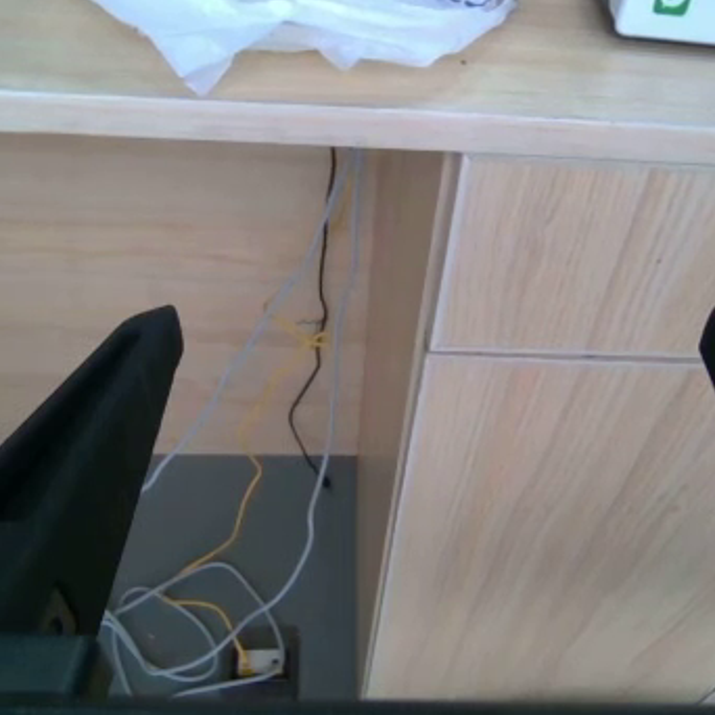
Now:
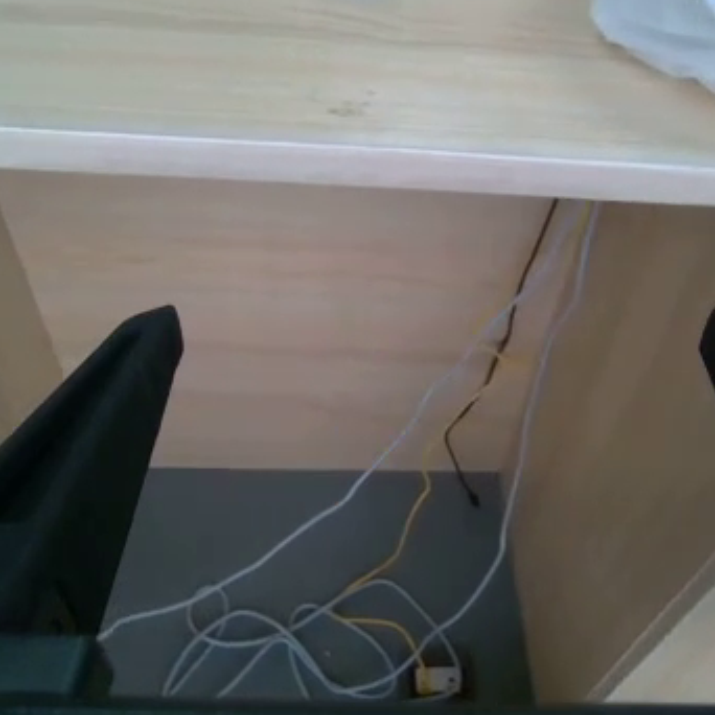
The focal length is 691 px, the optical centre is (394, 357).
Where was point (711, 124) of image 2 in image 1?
[78, 45]
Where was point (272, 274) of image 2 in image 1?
[68, 251]
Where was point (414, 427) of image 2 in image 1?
[257, 409]
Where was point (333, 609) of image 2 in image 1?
[163, 592]
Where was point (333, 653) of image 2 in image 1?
[157, 635]
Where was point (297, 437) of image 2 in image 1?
hidden
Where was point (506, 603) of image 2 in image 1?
[343, 584]
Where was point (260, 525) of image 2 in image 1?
hidden
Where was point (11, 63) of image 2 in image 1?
out of view
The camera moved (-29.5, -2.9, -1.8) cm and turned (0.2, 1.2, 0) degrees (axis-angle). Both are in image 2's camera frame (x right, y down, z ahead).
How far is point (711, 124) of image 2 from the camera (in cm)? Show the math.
Match in image 1: (78, 45)
Lens distortion: small
With the camera's turn undone = (78, 45) rotated by (-0.2, -1.2, 0) degrees = (61, 45)
Shift in x = 61 - 711 = -650 px
Pixels from centre = 61 - 394 = -333 px
Depth = (focal length * move right - pixels from centre * move ahead) / shift = (691 * (-29.5) - (-333) * (-1.8)) / (-650) = (-20384.5 - 599.4) / (-650) = -20983.9 / (-650) = 32.3 cm
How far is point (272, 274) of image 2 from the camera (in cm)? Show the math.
Match in image 1: (68, 251)
Lens distortion: small
With the camera's turn undone = (68, 251) rotated by (-0.2, -1.2, 0) degrees = (50, 252)
Shift in x = 50 - 272 = -222 px
Pixels from centre = 50 - 394 = -344 px
Depth = (focal length * move right - pixels from centre * move ahead) / shift = (691 * (-29.5) - (-344) * (-1.8)) / (-222) = (-20384.5 - 619.2) / (-222) = -21003.7 / (-222) = 94.6 cm
